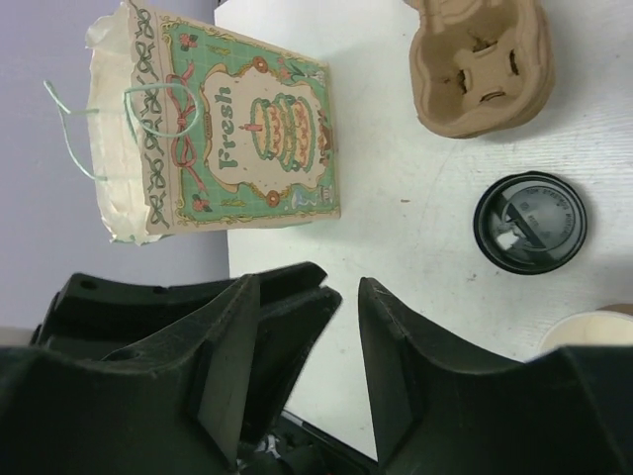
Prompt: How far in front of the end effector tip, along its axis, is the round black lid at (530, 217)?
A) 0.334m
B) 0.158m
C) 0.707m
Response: B

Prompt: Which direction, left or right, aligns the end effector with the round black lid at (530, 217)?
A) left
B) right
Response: B

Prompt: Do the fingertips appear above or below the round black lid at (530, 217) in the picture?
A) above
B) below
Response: B

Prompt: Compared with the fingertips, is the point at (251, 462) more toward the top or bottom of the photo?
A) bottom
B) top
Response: A

